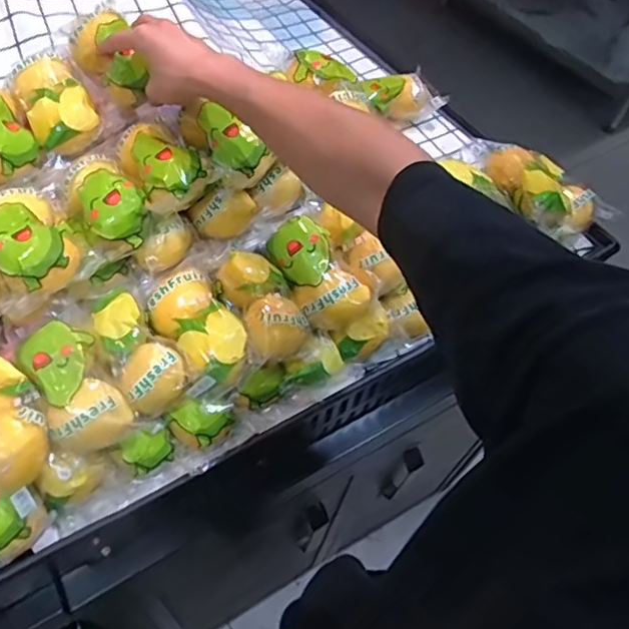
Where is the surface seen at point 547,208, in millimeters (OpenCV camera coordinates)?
(264, -124, 680)

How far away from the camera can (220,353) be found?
1.797ft

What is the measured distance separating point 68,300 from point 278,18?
793mm

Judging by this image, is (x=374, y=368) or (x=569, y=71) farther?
(x=569, y=71)

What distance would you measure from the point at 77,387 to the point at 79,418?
0.089 feet

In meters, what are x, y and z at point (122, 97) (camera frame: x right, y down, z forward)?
(-0.210, -0.237, 0.587)

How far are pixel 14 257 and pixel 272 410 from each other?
29.4 cm

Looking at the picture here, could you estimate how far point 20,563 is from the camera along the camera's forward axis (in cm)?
51.8

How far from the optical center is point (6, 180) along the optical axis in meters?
0.55

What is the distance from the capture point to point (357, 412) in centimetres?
72.8

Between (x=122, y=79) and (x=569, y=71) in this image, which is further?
(x=569, y=71)

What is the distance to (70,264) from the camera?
50.8 centimetres

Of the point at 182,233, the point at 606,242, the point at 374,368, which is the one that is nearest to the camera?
the point at 182,233

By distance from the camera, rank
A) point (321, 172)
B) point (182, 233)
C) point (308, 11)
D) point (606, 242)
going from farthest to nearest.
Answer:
point (308, 11) > point (606, 242) > point (182, 233) > point (321, 172)

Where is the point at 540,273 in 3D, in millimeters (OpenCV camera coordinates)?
(115, -22, 309)

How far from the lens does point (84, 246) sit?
534 millimetres

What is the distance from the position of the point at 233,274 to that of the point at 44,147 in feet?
0.81

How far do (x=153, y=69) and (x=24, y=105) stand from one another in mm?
172

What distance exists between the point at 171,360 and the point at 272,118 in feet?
0.77

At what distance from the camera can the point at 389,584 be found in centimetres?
56.4

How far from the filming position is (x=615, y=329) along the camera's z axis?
0.26m

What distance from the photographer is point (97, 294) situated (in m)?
0.56
